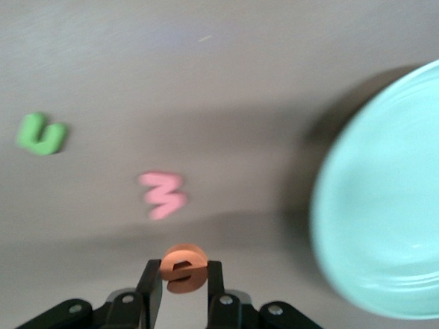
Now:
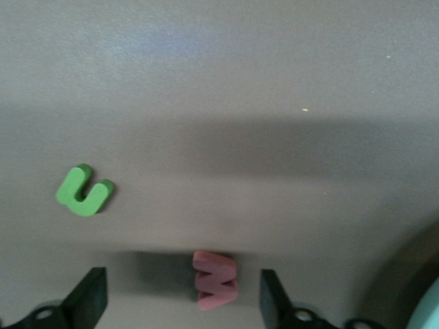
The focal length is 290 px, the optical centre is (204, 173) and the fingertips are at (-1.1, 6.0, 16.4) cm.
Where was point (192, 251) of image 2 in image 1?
[139, 173]
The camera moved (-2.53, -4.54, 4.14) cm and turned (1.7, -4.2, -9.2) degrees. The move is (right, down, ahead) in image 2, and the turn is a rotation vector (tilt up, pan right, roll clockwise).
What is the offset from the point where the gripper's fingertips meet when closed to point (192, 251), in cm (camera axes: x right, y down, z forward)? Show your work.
Same point in image 1: (139, 173)
Lens distortion: small
With the camera's turn undone = (139, 173) rotated by (-1.7, 4.2, 9.2) degrees = (161, 173)
Disparity in y = 173 − 251 = -78 px
Pixels from centre = 173 − 173 = 0 px
Depth = (focal length × move down − pixels from centre × move ahead) ÷ disparity = (290 × (-4.54) − 0 × 4.14) ÷ (-78) = (-1316.6 − 0) ÷ (-78) = -1316.6 ÷ (-78) = 16.9 cm
Right of the camera = (x − centre x) × depth ÷ focal length = (192 − 204) × 16.9 ÷ 290 = -0.7 cm
Down from the camera = (y − centre y) × depth ÷ focal length = (251 − 173) × 16.9 ÷ 290 = 4.5 cm
Offset = (right, down, depth) − fingertips = (-0.7, 4.5, 16.9) − (-1.1, 6.0, 16.4) = (0.4, -1.5, 0.5) cm
Would closing now pinch that exact spot? maybe
